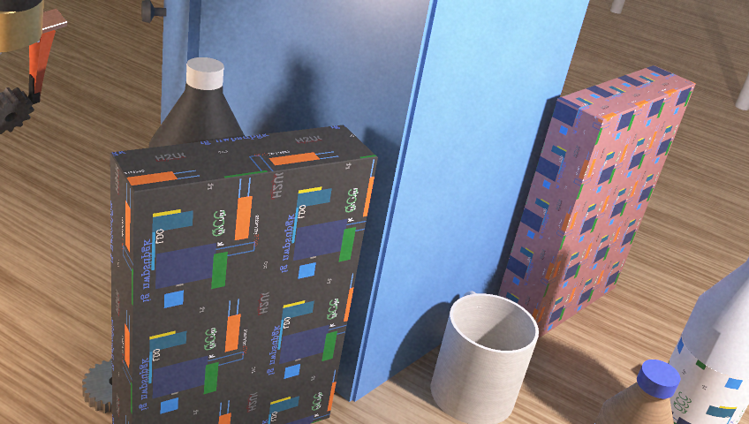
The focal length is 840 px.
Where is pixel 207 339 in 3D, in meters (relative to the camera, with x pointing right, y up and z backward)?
(-0.133, -0.101, -0.662)

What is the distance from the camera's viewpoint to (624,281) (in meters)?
1.08

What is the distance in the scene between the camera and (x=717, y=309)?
709 millimetres

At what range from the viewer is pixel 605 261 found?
39.04 inches

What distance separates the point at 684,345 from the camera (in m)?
0.74

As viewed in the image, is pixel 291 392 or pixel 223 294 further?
pixel 291 392

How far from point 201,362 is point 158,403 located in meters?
0.05

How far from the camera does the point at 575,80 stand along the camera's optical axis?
1.66 meters

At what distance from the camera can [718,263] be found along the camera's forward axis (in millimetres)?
1160

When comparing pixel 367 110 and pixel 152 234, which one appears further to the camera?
pixel 367 110

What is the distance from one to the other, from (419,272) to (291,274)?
16.9 centimetres

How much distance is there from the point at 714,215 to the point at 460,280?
0.59m

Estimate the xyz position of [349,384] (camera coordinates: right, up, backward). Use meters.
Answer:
(-0.025, -0.169, -0.816)

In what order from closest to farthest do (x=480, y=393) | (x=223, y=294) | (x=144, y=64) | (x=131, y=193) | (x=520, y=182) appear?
(x=131, y=193), (x=223, y=294), (x=480, y=393), (x=520, y=182), (x=144, y=64)

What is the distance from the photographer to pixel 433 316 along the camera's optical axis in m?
0.87

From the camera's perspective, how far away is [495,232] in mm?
891

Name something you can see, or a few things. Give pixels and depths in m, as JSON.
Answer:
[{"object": "box", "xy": [592, 192], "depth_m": 0.856}]

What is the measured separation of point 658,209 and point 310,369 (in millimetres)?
725
